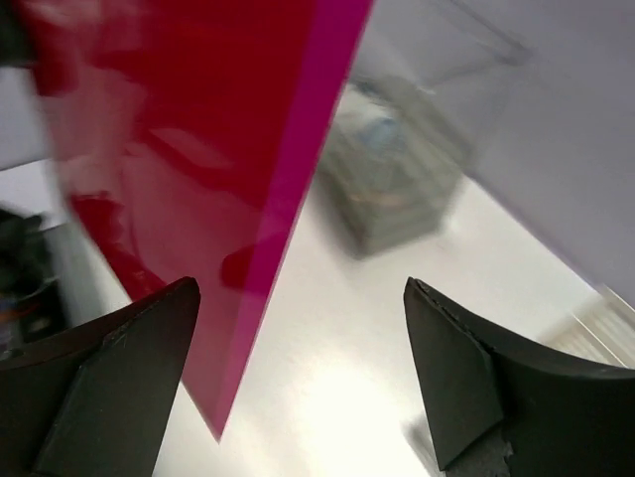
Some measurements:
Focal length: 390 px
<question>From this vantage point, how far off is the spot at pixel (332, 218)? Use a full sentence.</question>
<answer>The spot at pixel (332, 218) appears at a camera distance of 70.9 centimeters.</answer>
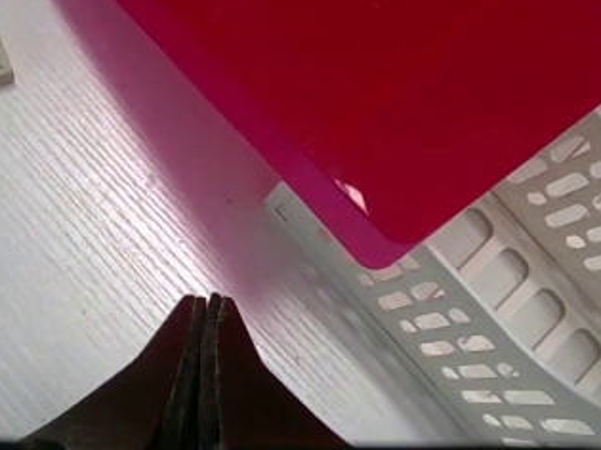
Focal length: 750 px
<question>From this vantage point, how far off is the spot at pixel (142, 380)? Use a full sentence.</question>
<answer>The spot at pixel (142, 380) appears at a camera distance of 9.9 centimeters.</answer>
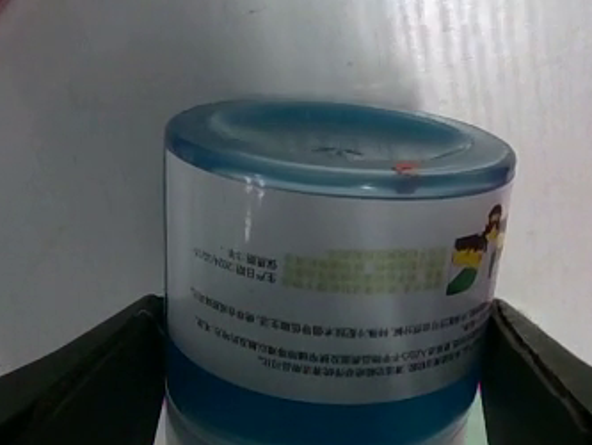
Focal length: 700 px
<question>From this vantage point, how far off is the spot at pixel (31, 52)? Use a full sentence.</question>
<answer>The spot at pixel (31, 52) appears at a camera distance of 16.3 centimeters.</answer>
